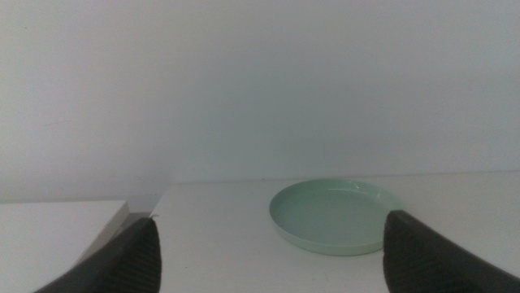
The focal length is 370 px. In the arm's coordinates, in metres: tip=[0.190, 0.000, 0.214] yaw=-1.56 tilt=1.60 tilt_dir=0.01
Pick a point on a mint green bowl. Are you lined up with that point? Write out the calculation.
Mint green bowl: at (337, 216)
Going straight down, the gripper lands: below the picture
Error right in the picture ≈ 0.099 m
Error up in the picture ≈ 0.348 m
Picture right, in the arm's axes = (cos(yaw), sin(yaw)) = (cos(-1.56), sin(-1.56)) = (0.011, -1.000)
Picture up, in the arm's axes = (-sin(yaw), cos(yaw)) = (1.000, 0.011)
Move = error right * picture right + error up * picture up = 0.099 * (0.011, -1.000) + 0.348 * (1.000, 0.011) = (0.349, -0.095) m
New position = tip + move = (0.190, 0.000) + (0.349, -0.095) = (0.539, -0.095) m
Length of the move = sqrt(0.349^2 + (-0.095)^2) = 0.362 m
Lined up (within 0.02 m)? 0.362 >= 0.02, so no
